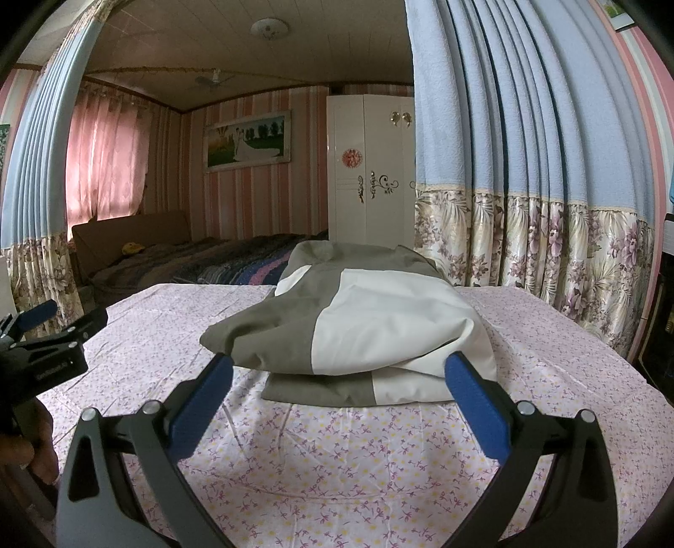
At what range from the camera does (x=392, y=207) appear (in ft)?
8.521

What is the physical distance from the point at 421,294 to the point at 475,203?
39.2 centimetres

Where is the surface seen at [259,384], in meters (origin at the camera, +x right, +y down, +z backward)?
(-0.087, 0.119, -0.262)

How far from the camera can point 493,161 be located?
49.7cm

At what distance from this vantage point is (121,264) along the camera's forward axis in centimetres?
184.1

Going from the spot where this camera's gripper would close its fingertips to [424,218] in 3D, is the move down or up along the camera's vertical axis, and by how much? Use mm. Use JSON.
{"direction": "up", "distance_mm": 185}

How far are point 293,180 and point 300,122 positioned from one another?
0.804 meters

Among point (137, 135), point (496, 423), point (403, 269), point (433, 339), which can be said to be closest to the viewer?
point (496, 423)

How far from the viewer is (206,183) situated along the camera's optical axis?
323.3 centimetres

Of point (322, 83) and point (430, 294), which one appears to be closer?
point (430, 294)

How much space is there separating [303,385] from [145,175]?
3507 millimetres

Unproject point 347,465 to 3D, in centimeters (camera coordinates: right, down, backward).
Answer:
(0.8, 14.5, -16.2)

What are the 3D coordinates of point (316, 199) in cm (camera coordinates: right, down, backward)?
(-26.5, -99.5, -320.9)

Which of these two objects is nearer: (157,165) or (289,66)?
(289,66)

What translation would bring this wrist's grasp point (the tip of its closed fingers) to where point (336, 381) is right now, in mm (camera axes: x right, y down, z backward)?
(-2, 62, -101)

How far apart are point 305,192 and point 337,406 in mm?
3232

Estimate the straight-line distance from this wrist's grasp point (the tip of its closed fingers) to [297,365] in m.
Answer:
0.098

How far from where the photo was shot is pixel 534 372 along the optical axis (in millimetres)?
230

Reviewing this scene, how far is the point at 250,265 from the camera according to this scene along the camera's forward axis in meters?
1.701

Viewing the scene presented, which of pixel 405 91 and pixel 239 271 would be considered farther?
pixel 405 91

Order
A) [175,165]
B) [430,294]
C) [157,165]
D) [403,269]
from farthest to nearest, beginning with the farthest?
[175,165], [157,165], [403,269], [430,294]

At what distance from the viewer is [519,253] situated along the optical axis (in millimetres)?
539

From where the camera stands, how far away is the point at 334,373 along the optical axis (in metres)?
0.213

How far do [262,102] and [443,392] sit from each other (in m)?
3.837

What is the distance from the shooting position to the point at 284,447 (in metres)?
0.179

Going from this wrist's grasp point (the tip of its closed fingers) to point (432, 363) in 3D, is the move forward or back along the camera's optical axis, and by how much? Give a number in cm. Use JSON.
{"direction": "forward", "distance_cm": 6.5}

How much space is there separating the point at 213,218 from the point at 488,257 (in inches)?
142.83
